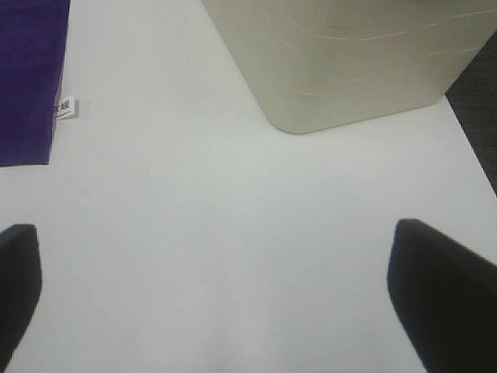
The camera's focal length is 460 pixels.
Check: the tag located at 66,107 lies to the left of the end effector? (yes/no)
Yes.
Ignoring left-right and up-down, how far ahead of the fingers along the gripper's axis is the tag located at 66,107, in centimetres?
34cm.
